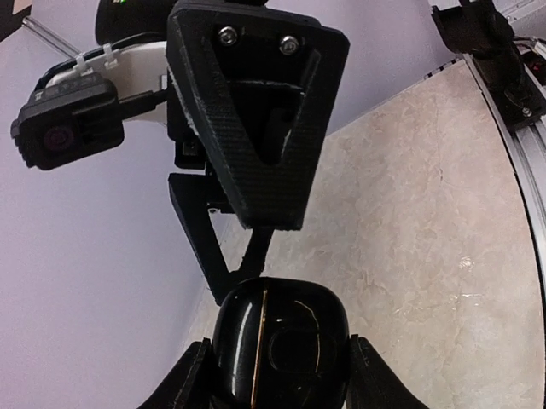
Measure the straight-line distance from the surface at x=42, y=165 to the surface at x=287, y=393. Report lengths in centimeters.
About 13.9 cm.
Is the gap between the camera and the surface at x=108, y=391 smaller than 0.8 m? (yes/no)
Yes
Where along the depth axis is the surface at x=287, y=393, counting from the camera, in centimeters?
It's about 7.2 cm away.
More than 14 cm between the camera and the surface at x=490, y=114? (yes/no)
Yes
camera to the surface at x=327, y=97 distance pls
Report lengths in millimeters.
95 mm from the camera.
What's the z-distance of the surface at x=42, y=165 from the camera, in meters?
0.113 m.
